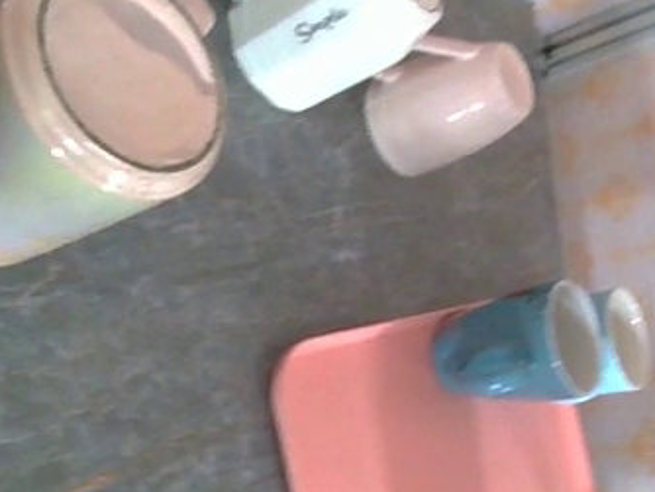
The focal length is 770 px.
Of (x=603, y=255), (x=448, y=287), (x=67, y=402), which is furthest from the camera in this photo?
(x=603, y=255)

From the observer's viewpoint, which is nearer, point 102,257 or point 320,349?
point 102,257

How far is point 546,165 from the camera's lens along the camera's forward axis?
811mm

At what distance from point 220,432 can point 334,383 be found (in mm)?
93

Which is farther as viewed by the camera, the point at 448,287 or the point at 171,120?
the point at 448,287

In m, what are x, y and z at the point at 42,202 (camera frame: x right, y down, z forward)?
(-0.095, -0.014, 0.270)

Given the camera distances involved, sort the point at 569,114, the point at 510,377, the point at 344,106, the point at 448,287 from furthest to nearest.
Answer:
1. the point at 569,114
2. the point at 448,287
3. the point at 344,106
4. the point at 510,377

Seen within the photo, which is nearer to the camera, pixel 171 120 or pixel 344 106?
pixel 171 120

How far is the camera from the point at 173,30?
286 millimetres

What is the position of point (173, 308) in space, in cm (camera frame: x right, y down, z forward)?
(-7.8, 3.3, 40.2)

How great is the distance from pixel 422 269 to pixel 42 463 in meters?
0.329

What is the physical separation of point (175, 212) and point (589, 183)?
615 millimetres

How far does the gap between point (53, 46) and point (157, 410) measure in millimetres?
193

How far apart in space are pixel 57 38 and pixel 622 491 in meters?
0.740

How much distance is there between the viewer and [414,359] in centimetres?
54.4

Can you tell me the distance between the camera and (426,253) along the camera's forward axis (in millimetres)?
592

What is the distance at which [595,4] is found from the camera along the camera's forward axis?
0.887 meters

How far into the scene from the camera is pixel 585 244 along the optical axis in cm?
87.8

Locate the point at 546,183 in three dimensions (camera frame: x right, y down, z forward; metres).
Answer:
(0.230, -0.065, 0.800)

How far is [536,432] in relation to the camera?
656 millimetres

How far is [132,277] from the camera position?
388 millimetres

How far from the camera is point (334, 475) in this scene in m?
0.454

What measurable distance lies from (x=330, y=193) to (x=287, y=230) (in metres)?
0.055
